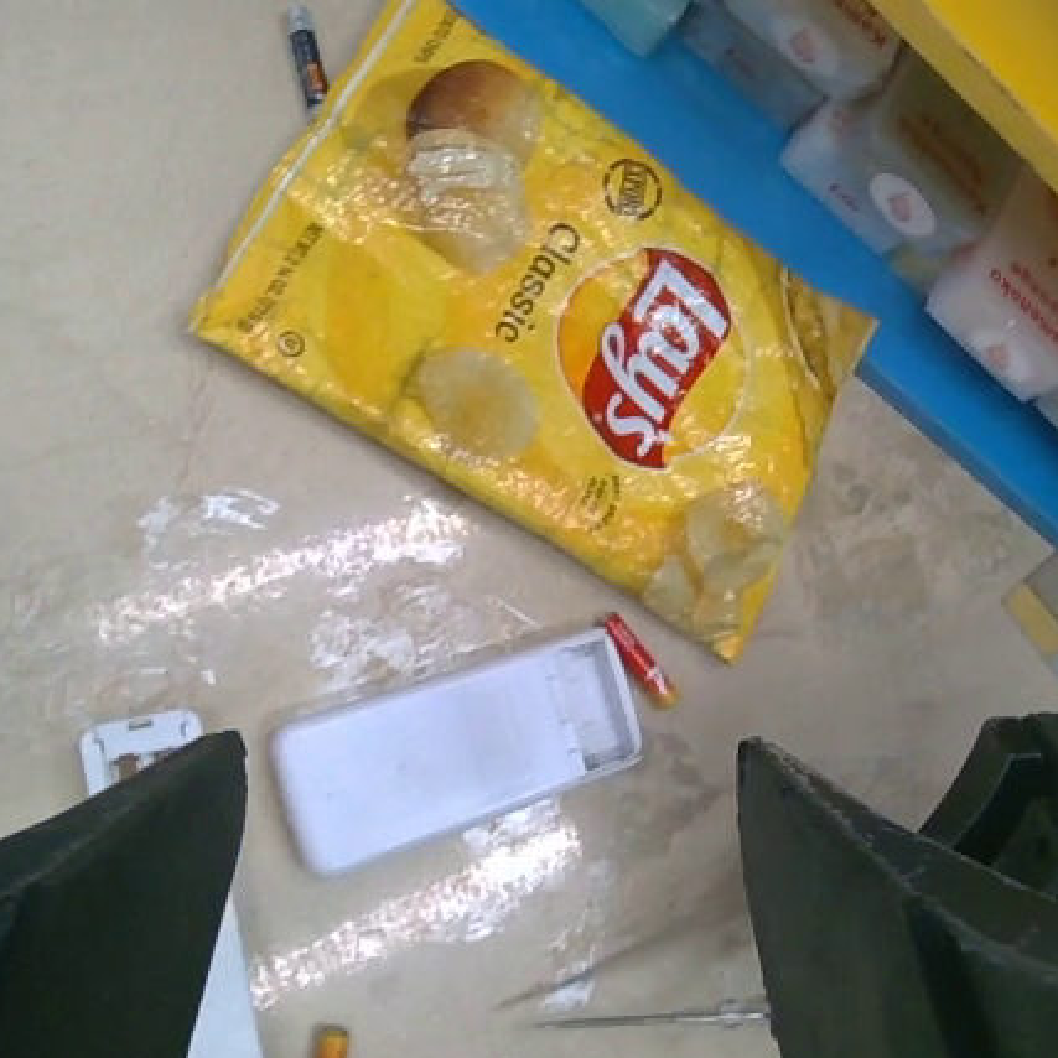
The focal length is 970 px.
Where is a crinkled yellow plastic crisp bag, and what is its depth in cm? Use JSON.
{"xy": [467, 271], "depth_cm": 36.2}
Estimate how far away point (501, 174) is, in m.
0.366
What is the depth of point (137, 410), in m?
0.321
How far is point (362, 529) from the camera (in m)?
0.348
